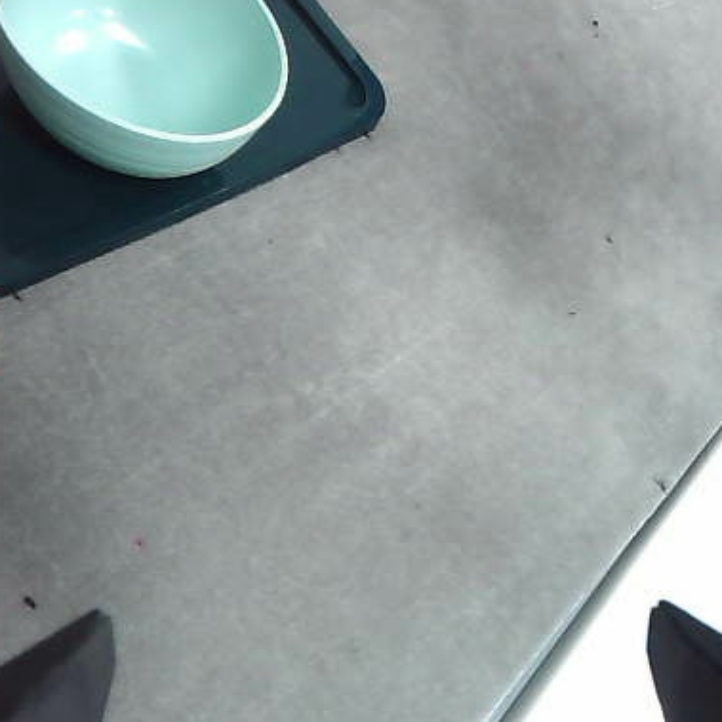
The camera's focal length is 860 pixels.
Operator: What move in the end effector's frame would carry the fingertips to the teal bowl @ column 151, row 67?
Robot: 11.2 centimeters to the left, 8.5 centimeters up, 34.2 centimeters forward
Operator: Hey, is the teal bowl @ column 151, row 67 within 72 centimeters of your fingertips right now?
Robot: Yes
